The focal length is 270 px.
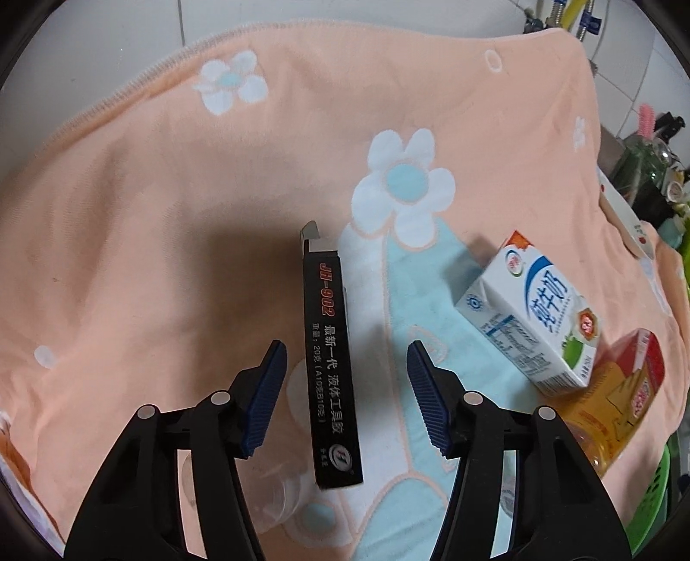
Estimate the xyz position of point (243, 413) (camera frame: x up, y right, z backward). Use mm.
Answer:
(-42, -32, -71)

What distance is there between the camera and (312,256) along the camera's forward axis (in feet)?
0.428

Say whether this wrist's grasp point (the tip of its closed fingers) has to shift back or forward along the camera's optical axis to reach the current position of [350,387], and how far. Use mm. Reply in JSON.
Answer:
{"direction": "back", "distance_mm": 30}

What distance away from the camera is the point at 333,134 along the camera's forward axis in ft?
0.440

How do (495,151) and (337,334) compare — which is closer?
(337,334)

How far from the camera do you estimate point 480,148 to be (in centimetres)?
19.4

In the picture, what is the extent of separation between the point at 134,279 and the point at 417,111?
208 mm

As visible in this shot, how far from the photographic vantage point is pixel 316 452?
0.281ft

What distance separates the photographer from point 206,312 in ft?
0.460

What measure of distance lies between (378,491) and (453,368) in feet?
0.287

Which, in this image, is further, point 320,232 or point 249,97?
point 320,232

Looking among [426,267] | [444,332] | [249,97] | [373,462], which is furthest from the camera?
[426,267]

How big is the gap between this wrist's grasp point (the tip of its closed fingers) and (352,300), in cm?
4.4

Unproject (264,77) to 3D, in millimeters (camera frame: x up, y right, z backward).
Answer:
(95, -39, -95)

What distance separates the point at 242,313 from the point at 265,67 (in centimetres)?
13.6

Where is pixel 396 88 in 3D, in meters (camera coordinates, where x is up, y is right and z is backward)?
(0.121, 0.032, -0.137)

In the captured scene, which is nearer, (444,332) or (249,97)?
(249,97)

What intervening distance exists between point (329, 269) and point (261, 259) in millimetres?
47

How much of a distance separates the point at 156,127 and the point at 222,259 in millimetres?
80

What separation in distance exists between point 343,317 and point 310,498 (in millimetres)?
102

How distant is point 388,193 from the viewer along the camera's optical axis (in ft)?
0.601

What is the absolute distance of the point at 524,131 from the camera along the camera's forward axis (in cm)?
18.8

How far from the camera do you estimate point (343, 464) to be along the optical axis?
0.084 meters

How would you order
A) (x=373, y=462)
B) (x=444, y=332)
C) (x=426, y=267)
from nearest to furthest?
1. (x=373, y=462)
2. (x=444, y=332)
3. (x=426, y=267)

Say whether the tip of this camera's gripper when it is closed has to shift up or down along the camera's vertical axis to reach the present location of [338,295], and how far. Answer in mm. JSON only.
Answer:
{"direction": "up", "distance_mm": 27}

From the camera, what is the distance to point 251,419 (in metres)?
0.071

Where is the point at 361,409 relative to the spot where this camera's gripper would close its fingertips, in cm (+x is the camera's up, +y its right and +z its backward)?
(-3.8, 0.8, -0.5)
